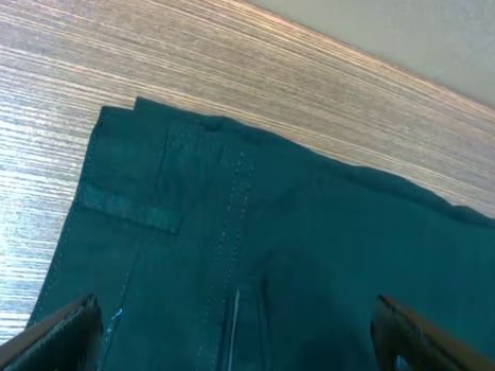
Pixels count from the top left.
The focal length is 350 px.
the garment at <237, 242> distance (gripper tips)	11.2 centimetres
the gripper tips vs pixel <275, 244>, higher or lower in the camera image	lower
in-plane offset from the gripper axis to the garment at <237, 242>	left 0.1 centimetres and down 4.7 centimetres
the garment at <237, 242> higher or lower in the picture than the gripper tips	higher
